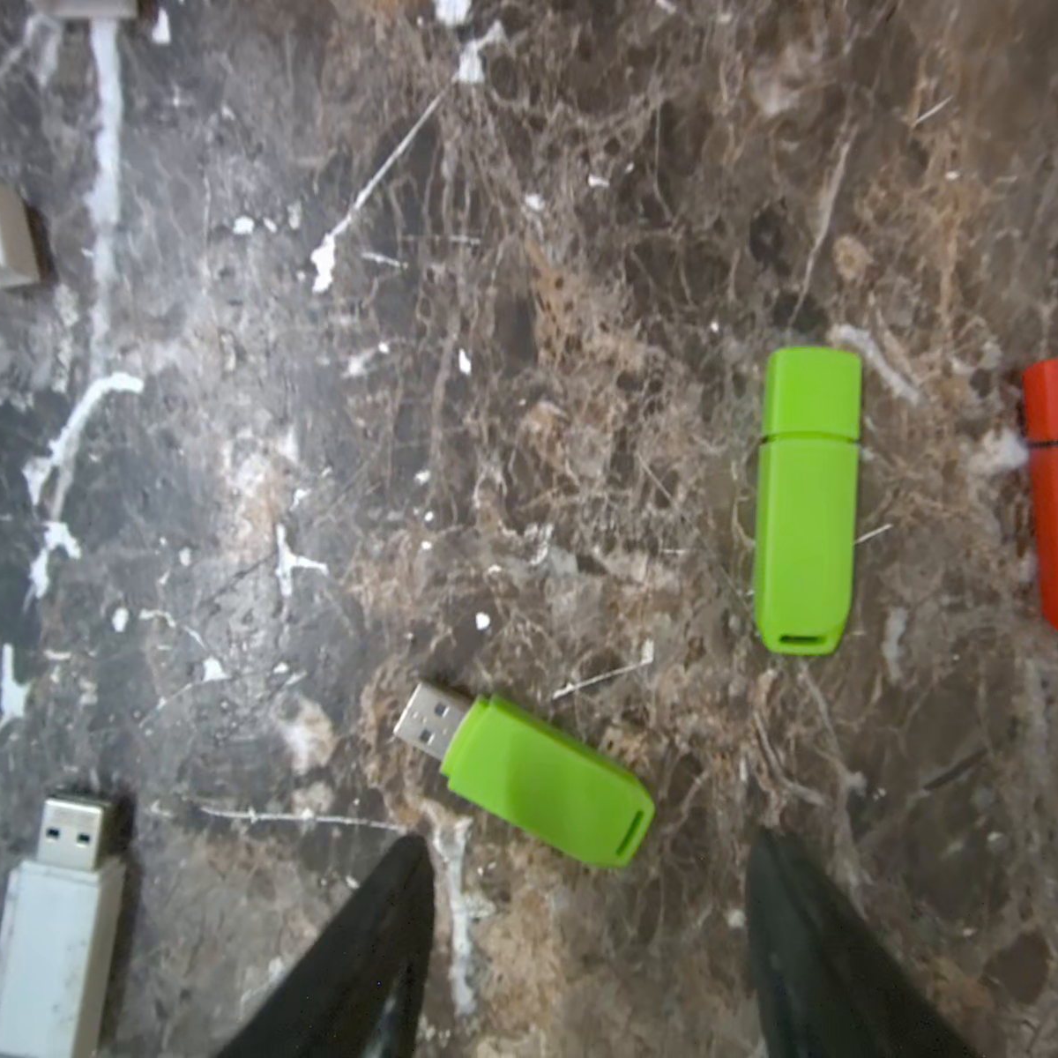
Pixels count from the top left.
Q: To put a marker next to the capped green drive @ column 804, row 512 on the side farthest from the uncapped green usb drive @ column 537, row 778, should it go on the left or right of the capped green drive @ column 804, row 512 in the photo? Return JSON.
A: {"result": "right"}
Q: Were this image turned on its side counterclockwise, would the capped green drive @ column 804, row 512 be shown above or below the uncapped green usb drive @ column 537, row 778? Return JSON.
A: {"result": "above"}
